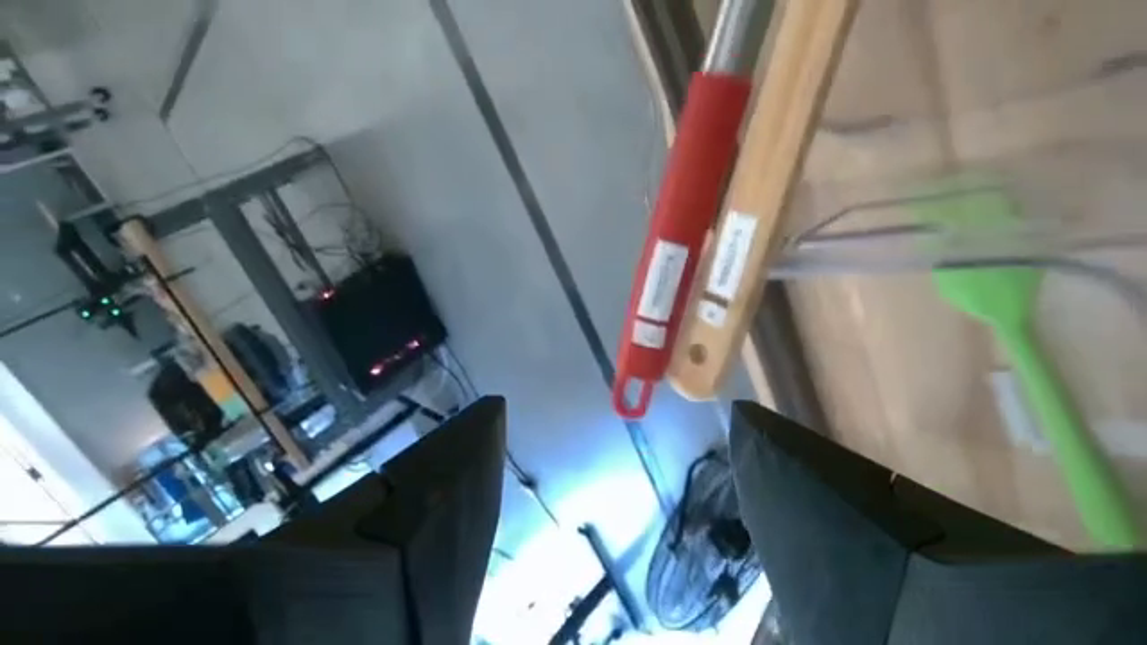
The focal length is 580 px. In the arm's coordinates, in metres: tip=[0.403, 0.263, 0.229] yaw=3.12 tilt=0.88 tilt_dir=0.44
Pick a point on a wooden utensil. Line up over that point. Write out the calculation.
Wooden utensil: at (762, 197)
Going straight down, the gripper lands at: (1010, 132)
Gap right in the picture ≈ -0.041 m
Gap up in the picture ≈ -0.005 m
Picture right, in the arm's axes = (cos(yaw), sin(yaw)) = (cos(3.12), sin(3.12)) = (-1.000, 0.022)
Picture up, in the arm's axes = (-sin(yaw), cos(yaw)) = (-0.022, -1.000)
Move = gap right × picture right + gap up × picture up = -0.041 × (-1.000, 0.022) + (-0.005) × (-0.022, -1.000) = (0.041, 0.004) m
Target = tip + move = (0.403, 0.263) + (0.041, 0.004) = (0.444, 0.267) m
Length of the move = √(0.041² + 0.004²) = 0.041 m
Lined up before the move (within 0.02 m)? 0.041 ≥ 0.02, so no
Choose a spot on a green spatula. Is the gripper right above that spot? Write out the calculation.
Green spatula: at (1031, 366)
Going straight down, the gripper lands at: (1010, 132)
Gap right in the picture ≈ 0.047 m
Gap up in the picture ≈ -0.098 m
Picture right, in the arm's axes = (cos(yaw), sin(yaw)) = (cos(3.12), sin(3.12)) = (-1.000, 0.022)
Picture up, in the arm's axes = (-sin(yaw), cos(yaw)) = (-0.022, -1.000)
Move = gap right × picture right + gap up × picture up = 0.047 × (-1.000, 0.022) + (-0.098) × (-0.022, -1.000) = (-0.045, 0.099) m
Target = tip + move = (0.403, 0.263) + (-0.045, 0.099) = (0.358, 0.362) m
Length of the move = √((-0.045)² + 0.099²) = 0.109 m
Lined up (within 0.02 m)? 0.109 ≥ 0.02, so no
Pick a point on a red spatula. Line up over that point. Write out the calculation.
Red spatula: at (672, 251)
Going straight down, the gripper lands at: (1010, 132)
Gap right in the picture ≈ -0.061 m
Gap up in the picture ≈ -0.027 m
Picture right, in the arm's axes = (cos(yaw), sin(yaw)) = (cos(3.12), sin(3.12)) = (-1.000, 0.022)
Picture up, in the arm's axes = (-sin(yaw), cos(yaw)) = (-0.022, -1.000)
Move = gap right × picture right + gap up × picture up = -0.061 × (-1.000, 0.022) + (-0.027) × (-0.022, -1.000) = (0.062, 0.026) m
Target = tip + move = (0.403, 0.263) + (0.062, 0.026) = (0.465, 0.289) m
Length of the move = √(0.062² + 0.026²) = 0.067 m
Lined up before the move (within 0.02 m)? 0.067 ≥ 0.02, so no
